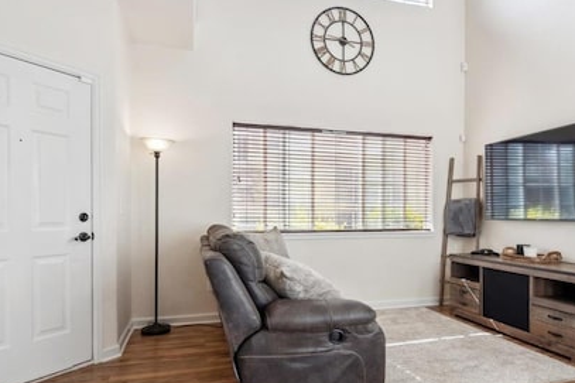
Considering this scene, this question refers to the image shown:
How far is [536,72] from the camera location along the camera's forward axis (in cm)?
379

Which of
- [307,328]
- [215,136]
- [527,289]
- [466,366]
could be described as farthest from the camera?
[215,136]

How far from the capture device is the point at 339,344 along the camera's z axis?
78.7 inches

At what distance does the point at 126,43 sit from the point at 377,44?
256 centimetres

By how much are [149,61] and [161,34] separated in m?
0.36

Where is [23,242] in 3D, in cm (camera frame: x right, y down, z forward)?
(-158, 32, 262)

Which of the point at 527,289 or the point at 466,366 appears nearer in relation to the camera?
the point at 466,366

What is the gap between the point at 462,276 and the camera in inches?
165

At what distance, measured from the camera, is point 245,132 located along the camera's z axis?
429 centimetres

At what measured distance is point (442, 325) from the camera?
3.61 m

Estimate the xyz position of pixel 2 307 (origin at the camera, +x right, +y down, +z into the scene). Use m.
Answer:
(-1.65, 0.69, 2.50)

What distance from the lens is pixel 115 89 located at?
323cm

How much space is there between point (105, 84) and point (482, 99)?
3.73 meters

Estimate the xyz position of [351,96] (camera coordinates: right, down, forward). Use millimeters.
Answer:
(711, -1016, 4529)

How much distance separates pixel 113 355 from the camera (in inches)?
119

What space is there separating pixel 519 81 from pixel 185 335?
3981 mm

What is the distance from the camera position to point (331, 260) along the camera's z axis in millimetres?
4311

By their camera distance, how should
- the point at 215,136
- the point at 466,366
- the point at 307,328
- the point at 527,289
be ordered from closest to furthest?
the point at 307,328, the point at 466,366, the point at 527,289, the point at 215,136

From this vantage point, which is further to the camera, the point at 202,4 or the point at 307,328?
the point at 202,4

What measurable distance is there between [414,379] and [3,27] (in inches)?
126

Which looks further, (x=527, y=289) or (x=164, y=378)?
(x=527, y=289)

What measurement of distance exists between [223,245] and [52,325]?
142 centimetres

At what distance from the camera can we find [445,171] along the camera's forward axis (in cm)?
467
